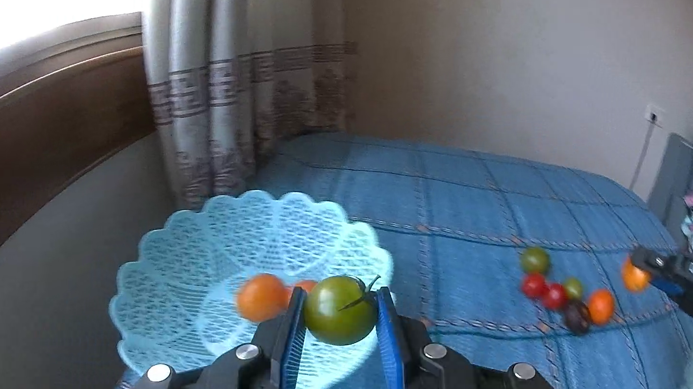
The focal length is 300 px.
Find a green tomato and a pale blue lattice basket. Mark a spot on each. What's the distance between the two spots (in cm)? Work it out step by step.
Green tomato: at (335, 322), depth ≈ 10.4 cm
Pale blue lattice basket: at (172, 309), depth ≈ 21.6 cm
Offset across the image ≈ 14.6 cm
Depth offset = 21.6 − 10.4 = 11.2 cm
Total distance = √(offset across the image² + depth offset²) = √(14.6² + 11.2²) = 18.4 cm
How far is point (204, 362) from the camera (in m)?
0.188
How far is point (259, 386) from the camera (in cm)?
6.8
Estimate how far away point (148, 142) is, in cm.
30.2
